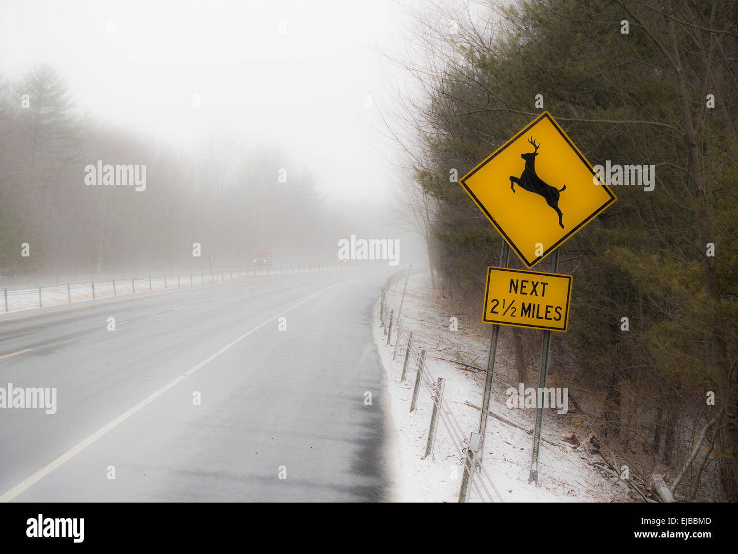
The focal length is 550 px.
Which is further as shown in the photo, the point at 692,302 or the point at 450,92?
the point at 450,92

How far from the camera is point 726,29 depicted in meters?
7.43

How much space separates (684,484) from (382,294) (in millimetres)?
16296

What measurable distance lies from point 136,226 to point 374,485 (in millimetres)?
65109

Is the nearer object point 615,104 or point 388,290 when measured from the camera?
point 615,104

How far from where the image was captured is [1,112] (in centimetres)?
4424

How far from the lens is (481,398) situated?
10633 mm

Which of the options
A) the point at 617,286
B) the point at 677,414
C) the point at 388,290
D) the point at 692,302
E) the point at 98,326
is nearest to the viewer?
the point at 692,302

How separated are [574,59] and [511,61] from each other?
109cm

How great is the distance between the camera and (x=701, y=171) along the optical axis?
685 cm

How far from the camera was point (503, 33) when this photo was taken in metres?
10.5

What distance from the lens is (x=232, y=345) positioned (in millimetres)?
14053

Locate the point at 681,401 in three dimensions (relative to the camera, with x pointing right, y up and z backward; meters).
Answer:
(4.63, -1.84, -8.20)

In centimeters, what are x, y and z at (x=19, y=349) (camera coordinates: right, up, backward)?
(-780, -161, -1235)

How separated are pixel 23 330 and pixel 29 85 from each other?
140 feet

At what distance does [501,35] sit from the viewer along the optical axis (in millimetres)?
10853

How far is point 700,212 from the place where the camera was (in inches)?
261

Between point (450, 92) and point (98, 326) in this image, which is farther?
point (98, 326)

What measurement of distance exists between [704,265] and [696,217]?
0.91m

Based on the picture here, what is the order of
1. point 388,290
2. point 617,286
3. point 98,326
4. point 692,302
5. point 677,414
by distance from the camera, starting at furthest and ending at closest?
point 388,290
point 98,326
point 617,286
point 677,414
point 692,302

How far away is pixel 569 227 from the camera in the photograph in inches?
218

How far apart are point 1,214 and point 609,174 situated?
43.8 metres

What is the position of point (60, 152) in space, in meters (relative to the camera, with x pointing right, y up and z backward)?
(-28.17, 11.38, -50.55)
